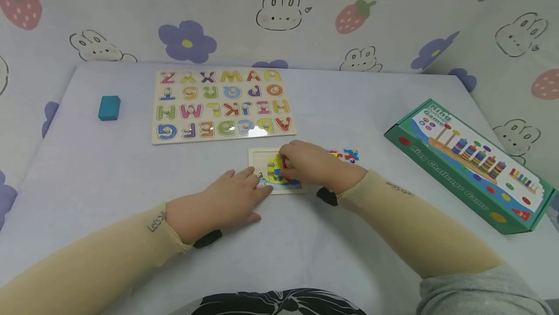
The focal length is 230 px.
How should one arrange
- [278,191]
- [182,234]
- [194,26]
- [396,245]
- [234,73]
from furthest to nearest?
[234,73] → [194,26] → [278,191] → [396,245] → [182,234]

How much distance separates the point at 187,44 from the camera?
1.683 ft

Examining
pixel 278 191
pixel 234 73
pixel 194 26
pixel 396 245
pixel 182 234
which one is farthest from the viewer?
pixel 234 73

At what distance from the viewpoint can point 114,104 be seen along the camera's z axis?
1.556 ft

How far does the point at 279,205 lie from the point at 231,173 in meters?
0.11

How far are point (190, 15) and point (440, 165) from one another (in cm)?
61.2

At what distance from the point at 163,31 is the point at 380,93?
558mm

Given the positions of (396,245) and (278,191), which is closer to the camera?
(396,245)

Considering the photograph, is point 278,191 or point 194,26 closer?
point 278,191

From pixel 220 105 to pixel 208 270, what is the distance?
0.36 meters

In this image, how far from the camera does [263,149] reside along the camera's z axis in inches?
18.70

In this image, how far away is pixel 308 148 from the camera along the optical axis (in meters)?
0.37

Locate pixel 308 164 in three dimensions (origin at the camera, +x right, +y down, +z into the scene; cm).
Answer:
(5.2, 1.4, 35.5)

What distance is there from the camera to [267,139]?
0.49 m

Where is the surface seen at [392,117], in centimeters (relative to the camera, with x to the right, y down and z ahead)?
(32.6, -12.2, 63.2)

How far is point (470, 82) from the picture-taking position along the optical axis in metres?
0.65

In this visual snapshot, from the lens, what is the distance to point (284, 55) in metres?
0.60

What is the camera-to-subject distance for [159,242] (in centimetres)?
26.0

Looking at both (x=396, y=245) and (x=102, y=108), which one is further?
(x=102, y=108)

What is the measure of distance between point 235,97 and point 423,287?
500 mm

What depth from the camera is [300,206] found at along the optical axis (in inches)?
16.85

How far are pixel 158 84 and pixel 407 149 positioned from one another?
0.58m

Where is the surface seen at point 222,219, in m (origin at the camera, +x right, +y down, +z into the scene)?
(-0.069, 0.091, 0.297)
